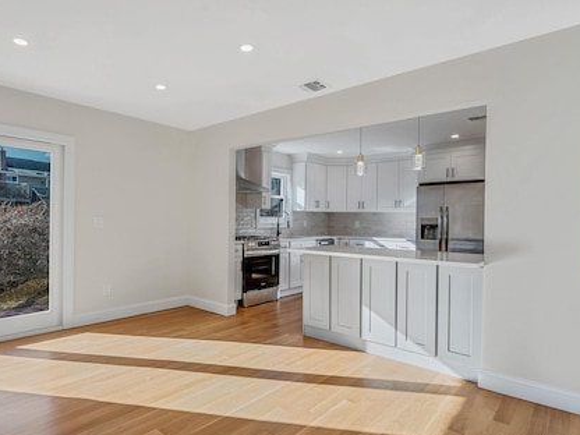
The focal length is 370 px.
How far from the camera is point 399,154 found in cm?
720

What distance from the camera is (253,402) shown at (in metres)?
2.50

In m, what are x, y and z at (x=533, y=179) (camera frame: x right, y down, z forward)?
(1.70, -0.27, 2.93)

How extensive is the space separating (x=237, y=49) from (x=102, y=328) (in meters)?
3.30

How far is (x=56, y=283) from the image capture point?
12.6 ft

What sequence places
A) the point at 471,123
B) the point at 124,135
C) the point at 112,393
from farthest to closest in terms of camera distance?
the point at 471,123, the point at 124,135, the point at 112,393

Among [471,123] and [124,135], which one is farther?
[471,123]

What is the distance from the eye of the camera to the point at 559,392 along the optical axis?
2.77 meters

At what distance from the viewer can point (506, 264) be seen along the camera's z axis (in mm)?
3010

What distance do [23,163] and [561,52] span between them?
478 cm

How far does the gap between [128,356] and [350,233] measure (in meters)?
5.77

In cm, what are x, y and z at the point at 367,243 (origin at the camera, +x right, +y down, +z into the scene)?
(146, 53, 760)

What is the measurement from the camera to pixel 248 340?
3.81 meters

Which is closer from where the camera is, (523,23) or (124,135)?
(523,23)

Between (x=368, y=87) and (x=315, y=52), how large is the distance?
86 centimetres

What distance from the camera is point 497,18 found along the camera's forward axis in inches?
104

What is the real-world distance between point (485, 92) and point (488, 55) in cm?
28

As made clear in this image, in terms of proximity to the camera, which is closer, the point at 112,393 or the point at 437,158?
the point at 112,393

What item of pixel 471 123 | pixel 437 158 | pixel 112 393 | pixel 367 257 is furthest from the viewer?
pixel 437 158

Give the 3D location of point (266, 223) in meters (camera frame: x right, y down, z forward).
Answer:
(-0.47, 0.12, 6.81)

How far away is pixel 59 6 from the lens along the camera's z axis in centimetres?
216

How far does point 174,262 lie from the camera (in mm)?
5127

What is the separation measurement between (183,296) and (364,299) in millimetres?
2757
